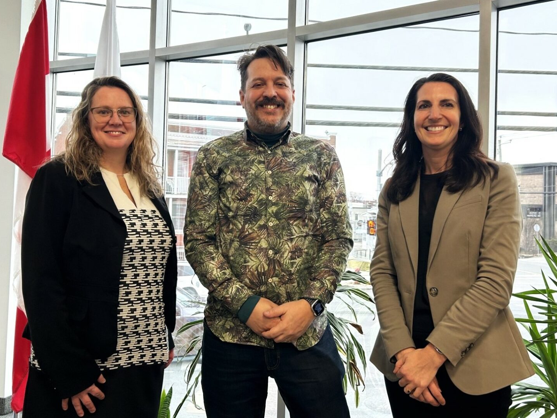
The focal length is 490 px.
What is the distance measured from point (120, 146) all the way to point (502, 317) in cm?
145

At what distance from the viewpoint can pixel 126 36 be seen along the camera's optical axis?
148 inches

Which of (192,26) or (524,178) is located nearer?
(524,178)

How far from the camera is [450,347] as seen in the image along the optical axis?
1.49 m

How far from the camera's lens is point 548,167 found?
255 cm

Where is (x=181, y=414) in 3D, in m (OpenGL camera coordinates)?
(-0.69, -1.45, -3.45)

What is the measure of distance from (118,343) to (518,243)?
4.47ft

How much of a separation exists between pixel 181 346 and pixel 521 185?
2387 millimetres

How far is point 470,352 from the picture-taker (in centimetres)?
154

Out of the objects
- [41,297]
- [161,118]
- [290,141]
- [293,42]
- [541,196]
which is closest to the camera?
[41,297]

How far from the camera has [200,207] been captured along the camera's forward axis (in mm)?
1867

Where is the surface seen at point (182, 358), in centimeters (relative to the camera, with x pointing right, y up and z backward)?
(-57, -88, -291)

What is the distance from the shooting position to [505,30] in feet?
8.57

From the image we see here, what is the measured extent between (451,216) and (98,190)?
1.19 meters

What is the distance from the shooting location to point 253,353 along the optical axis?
1790 millimetres

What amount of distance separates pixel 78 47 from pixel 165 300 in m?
2.92

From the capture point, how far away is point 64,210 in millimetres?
1614

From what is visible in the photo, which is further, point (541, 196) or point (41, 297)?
point (541, 196)

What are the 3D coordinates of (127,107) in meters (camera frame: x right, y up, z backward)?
(-0.57, 0.38, -1.85)

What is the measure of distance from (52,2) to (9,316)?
98.5 inches

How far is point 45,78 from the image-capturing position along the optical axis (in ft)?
10.2

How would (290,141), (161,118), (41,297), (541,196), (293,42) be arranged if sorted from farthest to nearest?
(161,118), (293,42), (541,196), (290,141), (41,297)

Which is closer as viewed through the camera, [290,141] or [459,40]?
[290,141]
